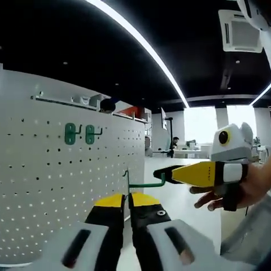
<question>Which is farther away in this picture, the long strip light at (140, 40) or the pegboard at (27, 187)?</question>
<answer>That would be the long strip light.</answer>
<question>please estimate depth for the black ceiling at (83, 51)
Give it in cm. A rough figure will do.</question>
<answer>175 centimeters or so.</answer>
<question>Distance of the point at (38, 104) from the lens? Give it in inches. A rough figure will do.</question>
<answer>Roughly 6 inches.</answer>
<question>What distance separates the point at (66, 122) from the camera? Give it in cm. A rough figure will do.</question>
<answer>About 21 centimeters.</answer>
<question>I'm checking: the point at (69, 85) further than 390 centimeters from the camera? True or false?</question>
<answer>False</answer>
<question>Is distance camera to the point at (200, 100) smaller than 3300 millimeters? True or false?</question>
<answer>False</answer>
